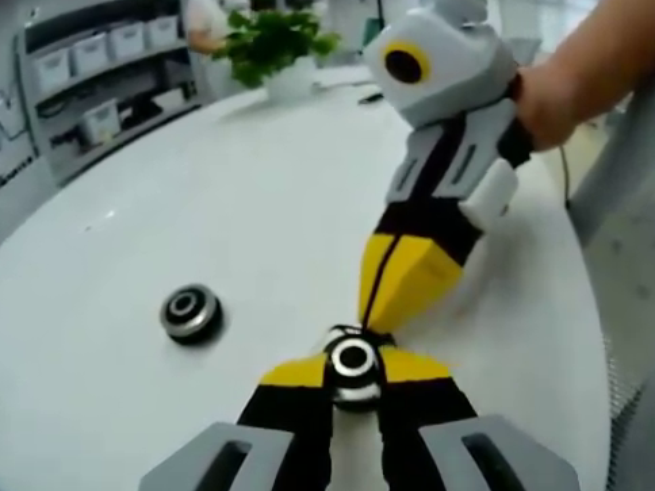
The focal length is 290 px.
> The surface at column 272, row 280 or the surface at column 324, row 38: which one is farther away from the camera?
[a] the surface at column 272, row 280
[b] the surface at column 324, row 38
[b] the surface at column 324, row 38
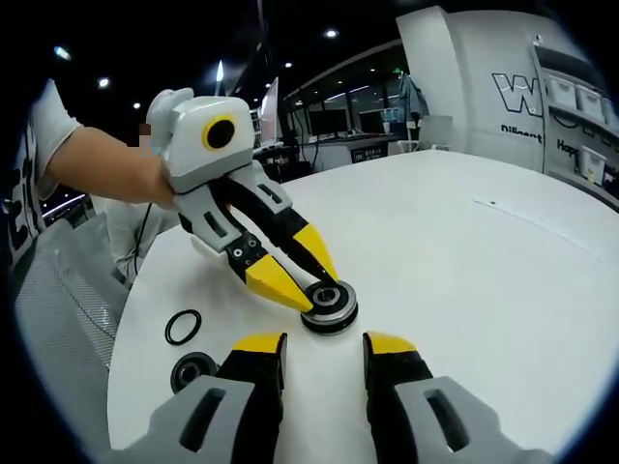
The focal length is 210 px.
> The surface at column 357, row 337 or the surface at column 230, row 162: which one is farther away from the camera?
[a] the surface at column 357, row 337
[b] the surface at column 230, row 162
[b] the surface at column 230, row 162
